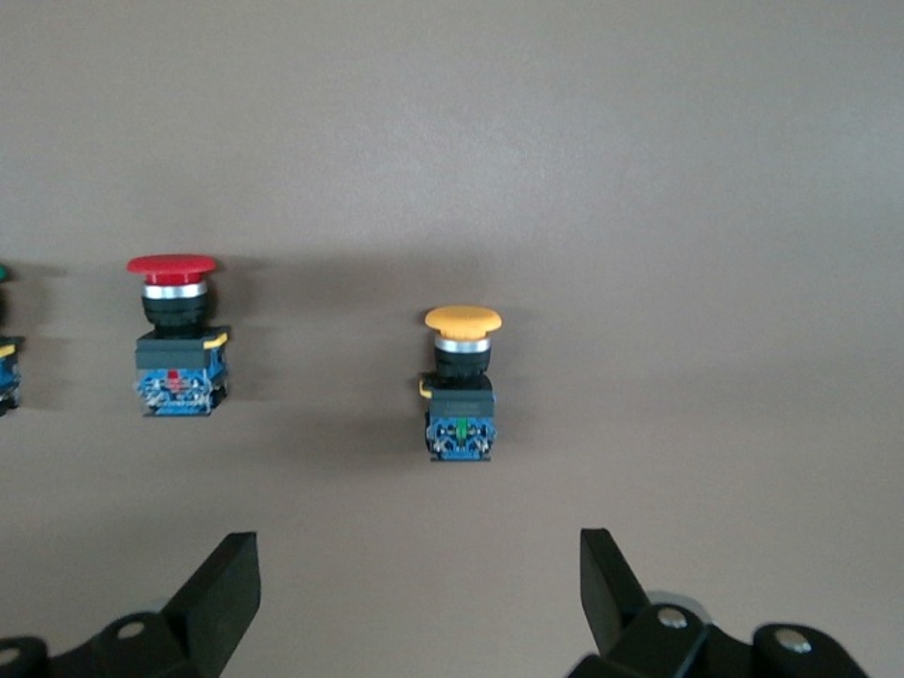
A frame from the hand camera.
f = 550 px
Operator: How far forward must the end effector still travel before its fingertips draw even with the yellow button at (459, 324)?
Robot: 12.1 centimeters
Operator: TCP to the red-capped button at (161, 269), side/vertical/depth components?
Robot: 12.7 centimeters left, 8.2 centimeters up, 10.5 centimeters forward
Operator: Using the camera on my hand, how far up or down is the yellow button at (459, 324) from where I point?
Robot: 5.5 centimeters up
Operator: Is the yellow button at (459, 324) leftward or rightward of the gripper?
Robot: right
